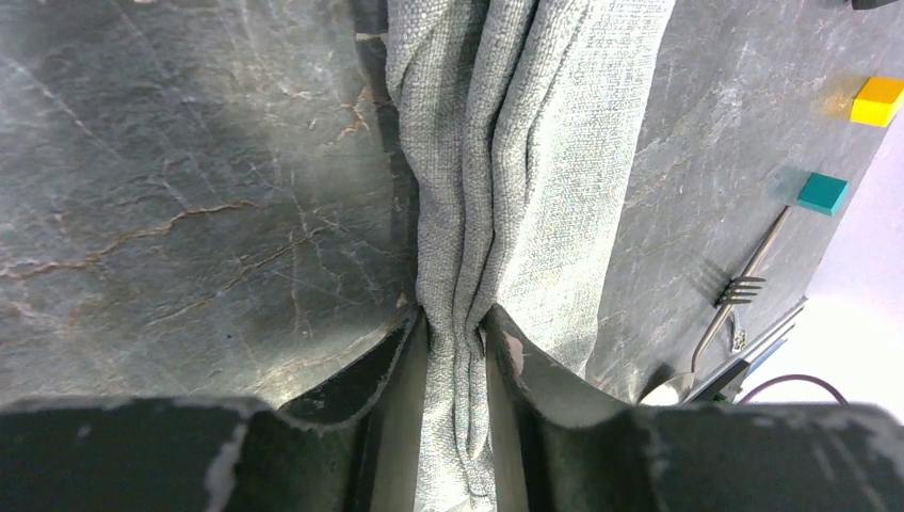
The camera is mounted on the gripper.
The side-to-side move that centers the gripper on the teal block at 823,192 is 30.5 cm right.
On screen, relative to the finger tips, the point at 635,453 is lower.
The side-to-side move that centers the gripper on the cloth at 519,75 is 1.6 cm right.
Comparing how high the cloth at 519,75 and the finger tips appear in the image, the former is higher.
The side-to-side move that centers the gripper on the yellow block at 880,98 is 33.7 cm right.
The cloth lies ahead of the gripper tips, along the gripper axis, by 2.2 cm.
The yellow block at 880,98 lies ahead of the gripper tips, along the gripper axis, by 24.4 cm.
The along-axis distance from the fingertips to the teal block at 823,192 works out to 19.8 cm.
